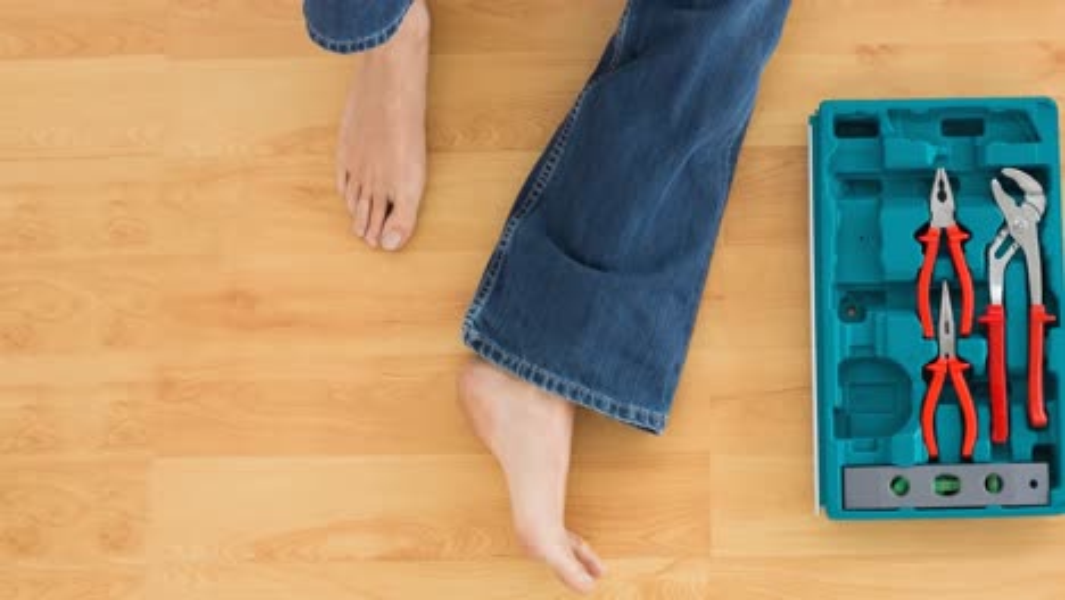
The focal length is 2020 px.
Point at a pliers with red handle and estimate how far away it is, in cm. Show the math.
Position in the image: (1036, 312)
Edges: (1004, 442), (1020, 171)
Apparent size = sqrt((1020 - 1004)**2 + (442 - 171)**2) = 271 px
Actual size ~ 25.1 cm
Depth = focal length * actual size / apparent size = 2020 * 25.1 / 271 = 187.1 cm
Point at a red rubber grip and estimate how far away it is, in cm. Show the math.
Position in the image: (997, 371)
Edges: (993, 305), (1002, 442)
Apparent size = sqrt((1002 - 993)**2 + (442 - 305)**2) = 137 px
Actual size ~ 12.6 cm
Depth = focal length * actual size / apparent size = 2020 * 12.6 / 137 = 185.8 cm
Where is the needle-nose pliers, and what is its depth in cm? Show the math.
Position in the image: (956, 380)
Edges: (945, 282), (963, 457)
Apparent size = sqrt((963 - 945)**2 + (457 - 282)**2) = 176 px
Actual size ~ 16.2 cm
Depth = focal length * actual size / apparent size = 2020 * 16.2 / 176 = 185.9 cm
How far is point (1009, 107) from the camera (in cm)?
189.4
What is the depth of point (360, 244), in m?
1.973
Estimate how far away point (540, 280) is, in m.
1.852
